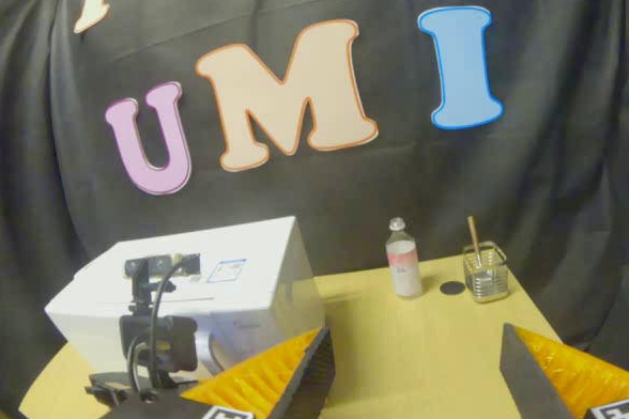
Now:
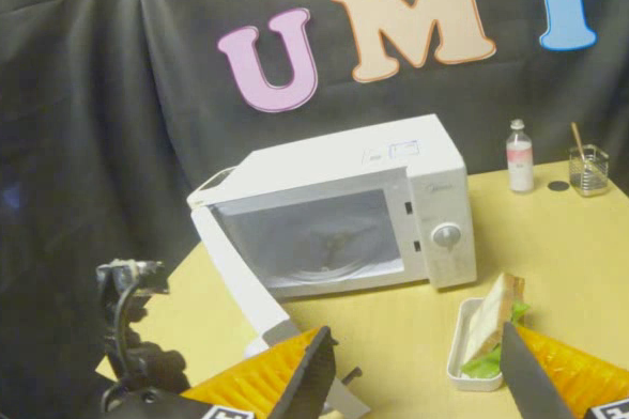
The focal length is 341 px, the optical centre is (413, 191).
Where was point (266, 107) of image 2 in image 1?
[149, 188]
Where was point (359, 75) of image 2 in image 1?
[228, 163]
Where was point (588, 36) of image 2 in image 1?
[492, 108]
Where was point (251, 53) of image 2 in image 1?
[132, 128]
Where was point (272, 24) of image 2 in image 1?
[148, 97]
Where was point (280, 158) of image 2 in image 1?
[131, 259]
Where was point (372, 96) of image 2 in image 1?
[247, 185]
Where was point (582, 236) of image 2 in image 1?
[464, 359]
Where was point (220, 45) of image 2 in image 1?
[107, 116]
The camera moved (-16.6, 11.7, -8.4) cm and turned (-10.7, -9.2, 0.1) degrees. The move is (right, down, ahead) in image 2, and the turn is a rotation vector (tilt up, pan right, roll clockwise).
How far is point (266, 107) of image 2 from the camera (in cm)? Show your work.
Match in image 1: (149, 188)
Lens distortion: too large to triangulate
Estimated depth ≈ 84.6 cm
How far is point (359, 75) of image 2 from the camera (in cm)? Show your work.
Match in image 1: (228, 163)
Lens distortion: too large to triangulate
Estimated depth ≈ 79.7 cm
